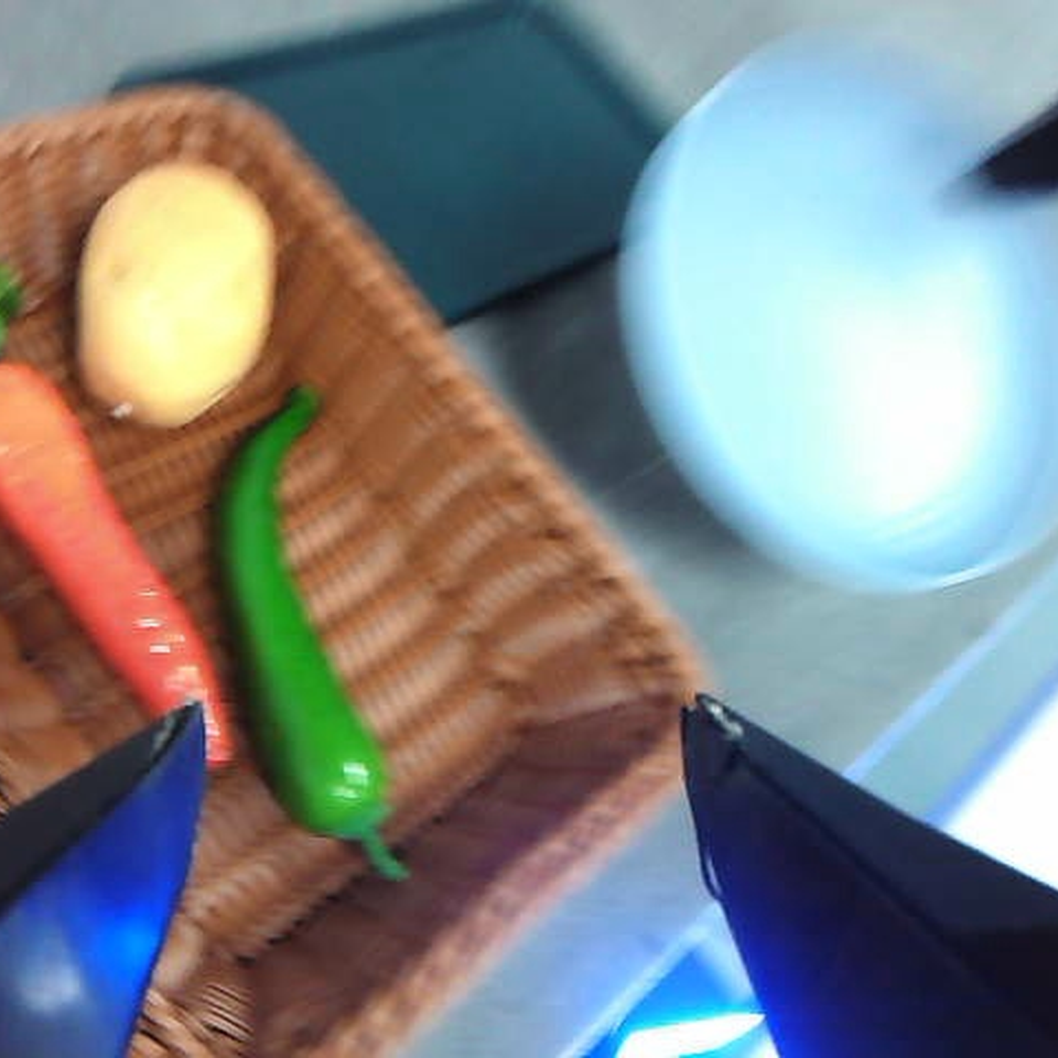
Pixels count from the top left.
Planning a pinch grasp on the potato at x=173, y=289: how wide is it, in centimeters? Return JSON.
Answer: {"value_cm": 6}
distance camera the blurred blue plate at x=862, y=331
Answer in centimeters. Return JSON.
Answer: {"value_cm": 39}
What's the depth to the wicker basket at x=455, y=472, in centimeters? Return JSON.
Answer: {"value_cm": 34}
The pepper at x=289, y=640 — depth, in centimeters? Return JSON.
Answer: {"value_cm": 30}
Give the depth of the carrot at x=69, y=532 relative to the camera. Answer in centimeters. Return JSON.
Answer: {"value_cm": 29}
